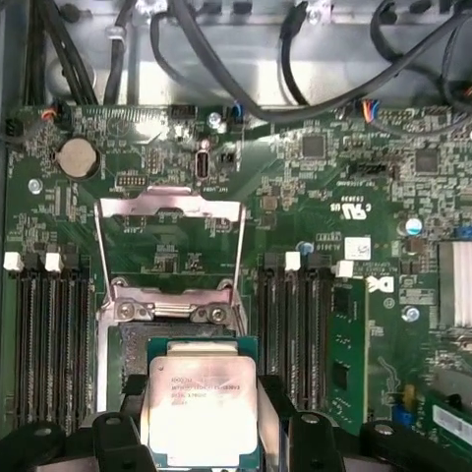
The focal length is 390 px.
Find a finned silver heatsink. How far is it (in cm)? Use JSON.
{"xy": [469, 265], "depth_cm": 18.8}
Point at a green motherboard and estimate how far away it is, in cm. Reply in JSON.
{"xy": [373, 206], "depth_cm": 19.9}
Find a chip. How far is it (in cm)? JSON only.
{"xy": [312, 143], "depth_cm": 20.2}
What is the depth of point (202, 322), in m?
0.195
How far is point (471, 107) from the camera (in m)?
0.183
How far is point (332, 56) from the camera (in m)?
0.218
